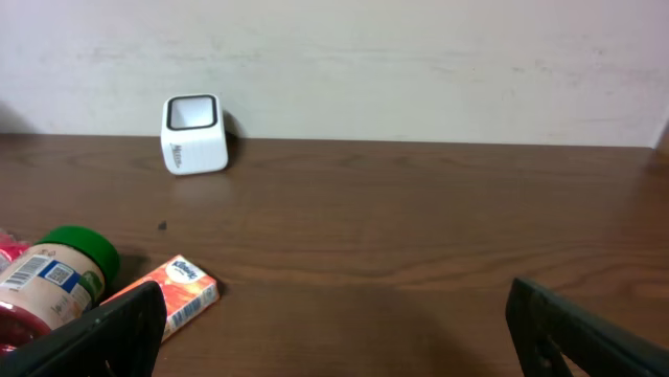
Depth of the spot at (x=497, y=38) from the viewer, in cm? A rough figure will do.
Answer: 51 centimetres
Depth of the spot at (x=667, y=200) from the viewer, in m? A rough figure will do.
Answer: 0.44 metres
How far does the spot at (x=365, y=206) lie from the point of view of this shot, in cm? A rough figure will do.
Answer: 43 centimetres
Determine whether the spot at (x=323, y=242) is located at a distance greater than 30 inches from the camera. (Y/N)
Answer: N
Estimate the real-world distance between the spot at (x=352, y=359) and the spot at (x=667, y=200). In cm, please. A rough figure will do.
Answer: 48 centimetres
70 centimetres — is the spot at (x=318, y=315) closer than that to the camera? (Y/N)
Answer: Y
